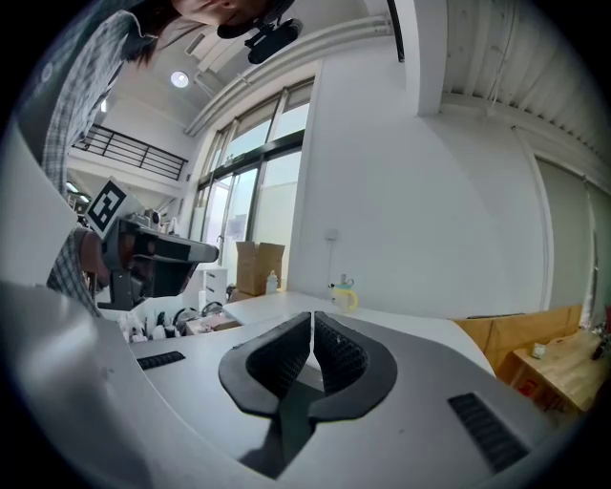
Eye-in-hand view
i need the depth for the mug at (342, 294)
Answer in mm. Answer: 783 mm.
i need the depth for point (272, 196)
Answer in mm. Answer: 1985 mm.
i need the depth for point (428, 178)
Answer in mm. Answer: 827 mm.
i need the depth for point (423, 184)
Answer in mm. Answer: 845 mm.
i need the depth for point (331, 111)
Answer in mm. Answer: 1281 mm.
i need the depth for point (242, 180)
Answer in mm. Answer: 2369 mm.
